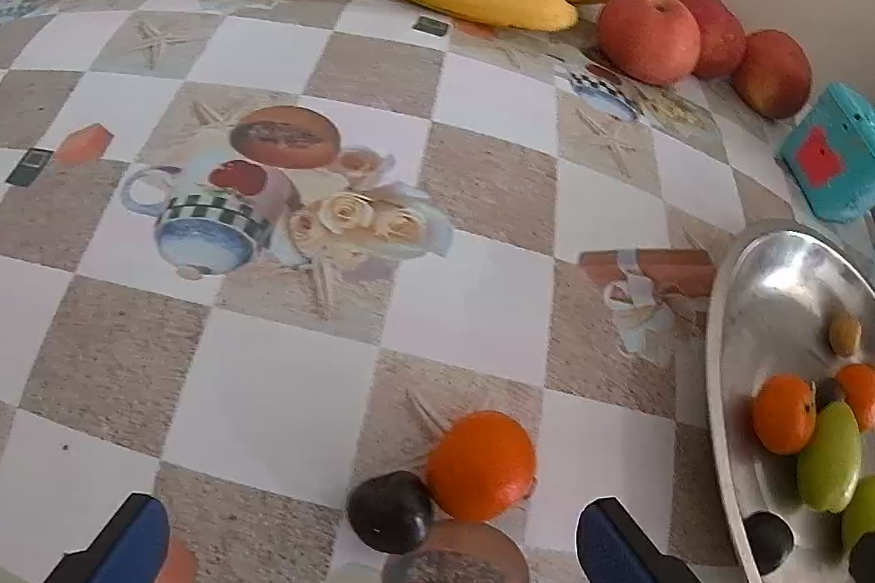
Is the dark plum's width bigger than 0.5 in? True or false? true
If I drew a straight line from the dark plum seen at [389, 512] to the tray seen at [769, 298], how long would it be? 9.5 in
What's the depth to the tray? 8.7 in
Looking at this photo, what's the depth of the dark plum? 6.0 in
